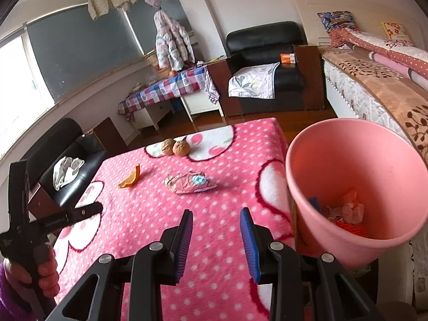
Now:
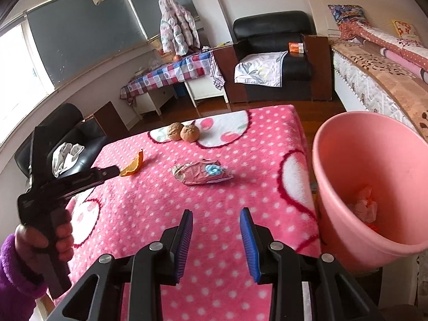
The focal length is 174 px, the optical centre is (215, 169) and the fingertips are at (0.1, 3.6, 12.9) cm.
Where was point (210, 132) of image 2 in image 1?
[199, 146]
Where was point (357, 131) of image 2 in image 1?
[335, 137]
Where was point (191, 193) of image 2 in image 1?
[181, 201]
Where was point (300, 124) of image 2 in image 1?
[282, 135]
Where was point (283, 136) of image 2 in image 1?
[263, 147]
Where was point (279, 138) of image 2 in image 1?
[260, 150]
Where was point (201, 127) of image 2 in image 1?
[191, 142]
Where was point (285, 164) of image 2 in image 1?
[263, 172]
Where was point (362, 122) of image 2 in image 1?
[340, 129]
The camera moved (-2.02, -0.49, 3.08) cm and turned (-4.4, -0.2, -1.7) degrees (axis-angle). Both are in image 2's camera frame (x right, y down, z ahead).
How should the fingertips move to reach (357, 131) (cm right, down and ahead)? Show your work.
In image 1: (335, 137)
Lens distortion: too large to triangulate
Depth ≈ 20.3 cm
Right of the camera ≈ 22.4 cm
Down from the camera ≈ -6.0 cm
From the fingertips = (right, down, depth) - fingertips = (22.4, -6.0, 20.3) - (0.1, 3.6, 12.9) = (22.3, -9.6, 7.4) cm
Between the fingers? no
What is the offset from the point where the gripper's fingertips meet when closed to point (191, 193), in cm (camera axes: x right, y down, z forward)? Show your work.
In image 1: (181, 201)
Lens distortion: small
With the camera's turn undone = (181, 201) rotated by (4.4, 0.2, 1.7) degrees = (181, 186)
Disparity in x = 181 - 191 = -10 px
Pixels from centre = 181 - 215 = -34 px
Depth = (focal length × move right - pixels from centre × move ahead) / disparity = (174 × (-2.02) - (-34) × 3.08) / (-10) = (-351.48 - (-104.72)) / (-10) = -246.76 / (-10) = 24.7 cm
Right of the camera ≈ -3.5 cm
Down from the camera ≈ 3.5 cm
From the fingertips = (right, down, depth) - fingertips = (-3.5, 3.5, 24.7) - (0.1, 3.6, 12.9) = (-3.6, -0.1, 11.8) cm
Between the fingers? no
